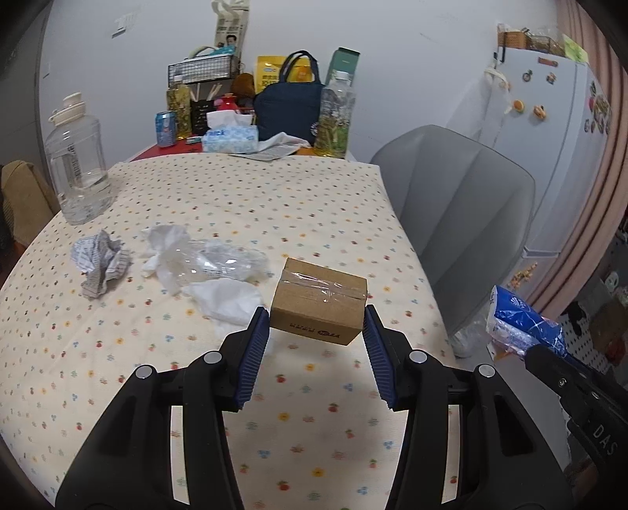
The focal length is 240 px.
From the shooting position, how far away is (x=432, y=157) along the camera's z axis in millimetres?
574

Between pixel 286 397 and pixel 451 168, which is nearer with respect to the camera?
pixel 286 397

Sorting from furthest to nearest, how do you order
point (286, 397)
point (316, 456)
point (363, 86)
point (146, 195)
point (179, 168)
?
1. point (363, 86)
2. point (179, 168)
3. point (146, 195)
4. point (286, 397)
5. point (316, 456)

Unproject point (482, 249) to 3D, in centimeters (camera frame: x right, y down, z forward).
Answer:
(37.6, -0.4, 44.4)

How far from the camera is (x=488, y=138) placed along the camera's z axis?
2.646 feet

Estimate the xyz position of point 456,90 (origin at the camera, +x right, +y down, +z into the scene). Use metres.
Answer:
(0.670, -0.751, 0.797)

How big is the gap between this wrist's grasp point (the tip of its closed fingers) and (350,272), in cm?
15.0

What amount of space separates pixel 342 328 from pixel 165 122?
0.754 meters

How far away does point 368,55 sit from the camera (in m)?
0.730

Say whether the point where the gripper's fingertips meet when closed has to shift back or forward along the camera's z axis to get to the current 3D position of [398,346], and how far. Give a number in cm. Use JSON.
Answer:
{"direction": "back", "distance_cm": 4.4}

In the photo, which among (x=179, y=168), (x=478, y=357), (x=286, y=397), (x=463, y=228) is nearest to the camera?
(x=286, y=397)

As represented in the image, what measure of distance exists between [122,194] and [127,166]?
20.1cm

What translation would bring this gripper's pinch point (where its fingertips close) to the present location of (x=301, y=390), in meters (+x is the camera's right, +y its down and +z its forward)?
(-0.010, 0.073, 0.034)

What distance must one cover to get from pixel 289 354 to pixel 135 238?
0.269 meters

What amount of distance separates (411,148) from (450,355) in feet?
1.898

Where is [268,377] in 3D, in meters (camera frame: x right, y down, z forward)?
(-0.036, 0.100, 0.170)

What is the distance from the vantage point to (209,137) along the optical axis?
500 mm

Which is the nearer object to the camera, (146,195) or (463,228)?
(146,195)

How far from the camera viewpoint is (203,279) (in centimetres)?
19.9

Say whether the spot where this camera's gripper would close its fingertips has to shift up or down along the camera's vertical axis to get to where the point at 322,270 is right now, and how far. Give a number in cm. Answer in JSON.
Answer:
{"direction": "up", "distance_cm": 2.4}

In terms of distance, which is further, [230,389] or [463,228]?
[463,228]

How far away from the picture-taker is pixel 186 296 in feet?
0.708

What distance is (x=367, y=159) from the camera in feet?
3.426

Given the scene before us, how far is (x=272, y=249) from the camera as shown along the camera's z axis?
11.37 inches

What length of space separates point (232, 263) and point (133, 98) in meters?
1.160

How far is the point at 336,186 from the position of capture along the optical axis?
0.451 m

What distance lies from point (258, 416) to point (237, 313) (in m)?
0.083
